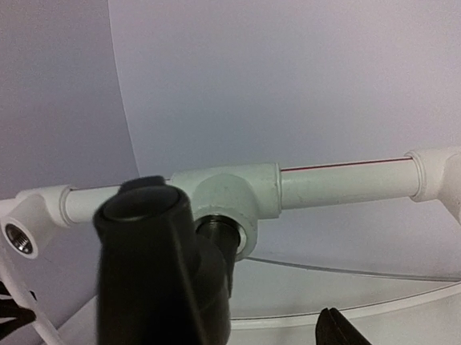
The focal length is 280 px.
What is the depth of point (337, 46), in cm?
44.6
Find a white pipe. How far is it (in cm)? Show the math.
Pixel: (332, 184)
Edges: (347, 163), (351, 202)
Apparent span = √((351 − 347)² + (202 − 163)²) = 39 px
True span ≈ 2.2 cm
Depth = focal length × true span / apparent span = 280 × 2.2 / 39 = 15.8 cm
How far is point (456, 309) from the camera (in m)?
0.412
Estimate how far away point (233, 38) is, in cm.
51.5
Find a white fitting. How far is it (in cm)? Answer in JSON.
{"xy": [454, 175], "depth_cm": 12.5}
